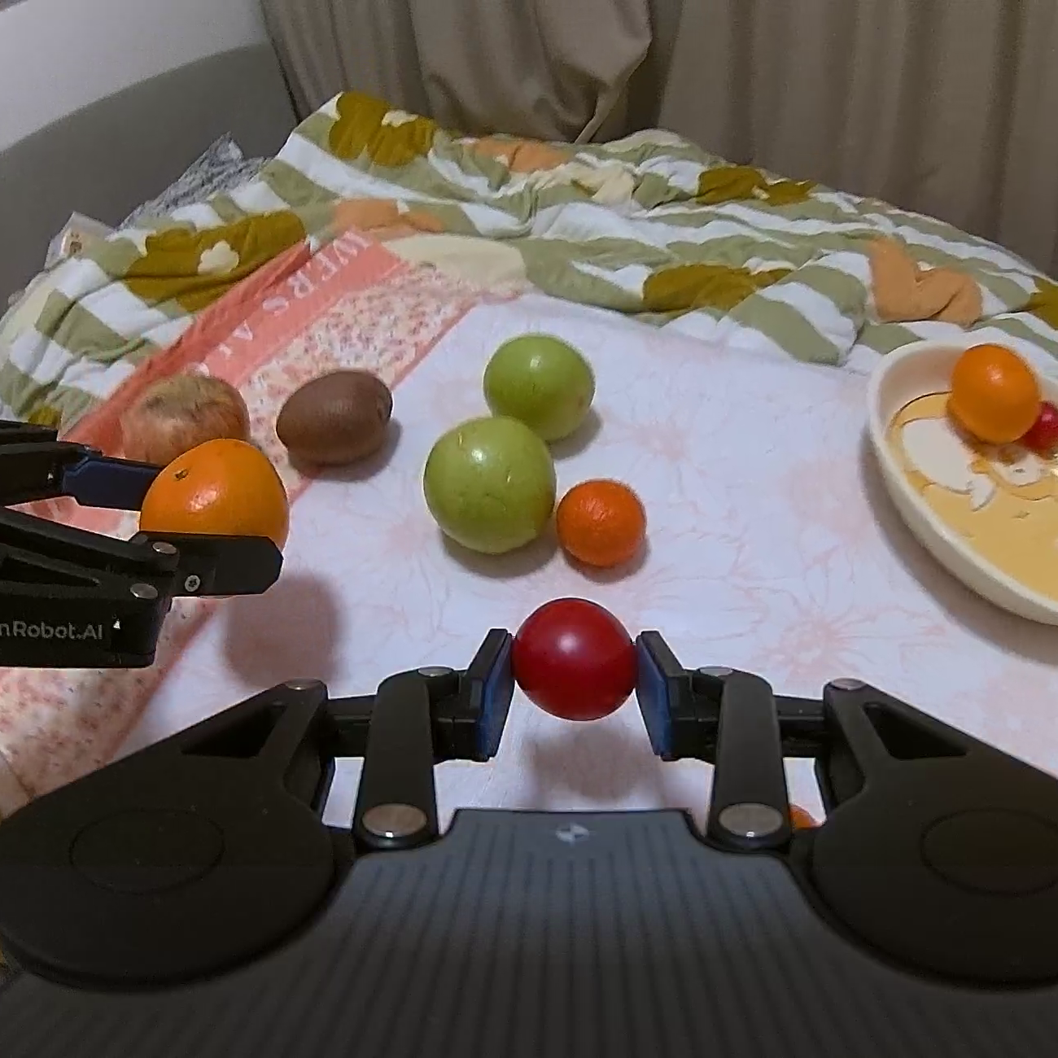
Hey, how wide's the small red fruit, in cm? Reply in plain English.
Roughly 3.0 cm.
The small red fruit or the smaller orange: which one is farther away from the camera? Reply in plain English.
That would be the smaller orange.
